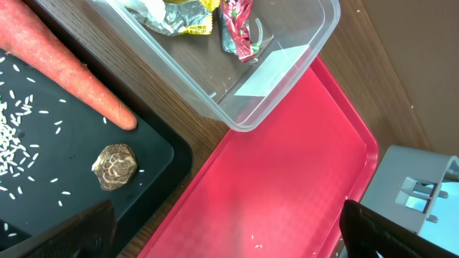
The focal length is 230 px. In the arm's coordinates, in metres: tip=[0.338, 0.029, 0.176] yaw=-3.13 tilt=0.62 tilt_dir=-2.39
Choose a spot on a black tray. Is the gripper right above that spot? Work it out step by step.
Black tray: pixel (161, 149)
Spot straight below the gripper: (151, 150)
Gap right in the image ≈ 0.012 m
Gap up in the image ≈ 0.001 m
Image right, in the arm's axes = (cos(yaw), sin(yaw)) = (cos(-3.13), sin(-3.13)) = (-1.000, -0.012)
Image up, in the arm's axes = (-sin(yaw), cos(yaw)) = (0.012, -1.000)
Move = gap right × image right + gap up × image up = 0.012 × (-1.000, -0.012) + 0.001 × (0.012, -1.000) = (-0.012, -0.001) m
Goal = tip + move = (0.338, 0.029) + (-0.012, -0.001) = (0.326, 0.028) m
Distance to move = √((-0.012)² + (-0.001)²) = 0.012 m
Lined up (within 0.02 m)? 0.012 < 0.02, so yes
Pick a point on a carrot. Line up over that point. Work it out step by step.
Carrot: pixel (29, 41)
Spot straight below the gripper: (151, 150)
Gap right in the image ≈ -0.096 m
Gap up in the image ≈ 0.096 m
Image right, in the arm's axes = (cos(yaw), sin(yaw)) = (cos(-3.13), sin(-3.13)) = (-1.000, -0.012)
Image up, in the arm's axes = (-sin(yaw), cos(yaw)) = (0.012, -1.000)
Move = gap right × image right + gap up × image up = -0.096 × (-1.000, -0.012) + 0.096 × (0.012, -1.000) = (0.097, -0.095) m
Goal = tip + move = (0.338, 0.029) + (0.097, -0.095) = (0.435, -0.066) m
Distance to move = √(0.097² + (-0.095)²) = 0.136 m
Lined up before moving (within 0.02 m)? 0.136 ≥ 0.02, so no
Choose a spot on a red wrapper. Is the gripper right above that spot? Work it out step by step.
Red wrapper: pixel (246, 46)
Spot straight below the gripper: (151, 150)
Gap right in the image ≈ 0.107 m
Gap up in the image ≈ 0.125 m
Image right, in the arm's axes = (cos(yaw), sin(yaw)) = (cos(-3.13), sin(-3.13)) = (-1.000, -0.012)
Image up, in the arm's axes = (-sin(yaw), cos(yaw)) = (0.012, -1.000)
Move = gap right × image right + gap up × image up = 0.107 × (-1.000, -0.012) + 0.125 × (0.012, -1.000) = (-0.105, -0.126) m
Goal = tip + move = (0.338, 0.029) + (-0.105, -0.126) = (0.233, -0.097) m
Distance to move = √((-0.105)² + (-0.126)²) = 0.164 m
Lined up (within 0.02 m)? 0.164 ≥ 0.02, so no
